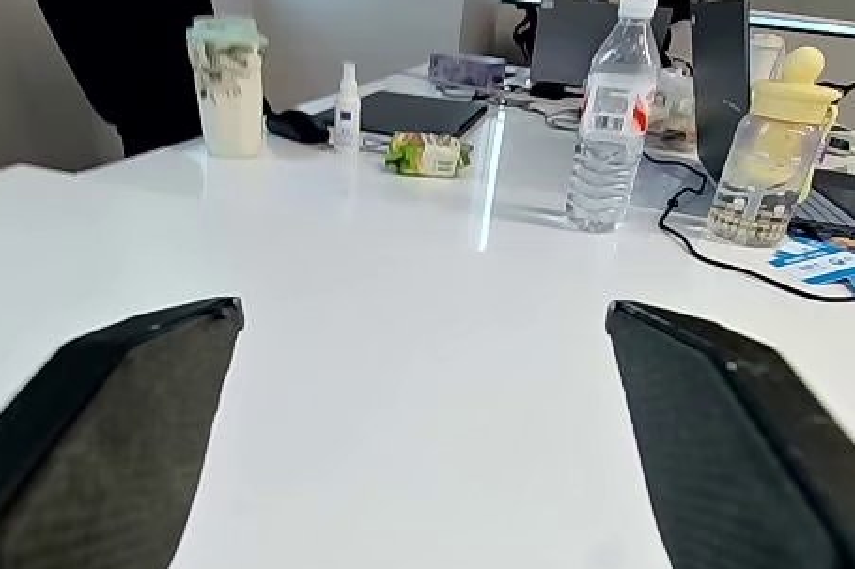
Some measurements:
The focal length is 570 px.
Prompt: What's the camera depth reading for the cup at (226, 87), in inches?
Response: 25.2 inches

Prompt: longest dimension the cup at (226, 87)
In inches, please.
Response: 6.1 inches

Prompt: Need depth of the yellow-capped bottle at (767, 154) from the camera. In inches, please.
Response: 22.0 inches

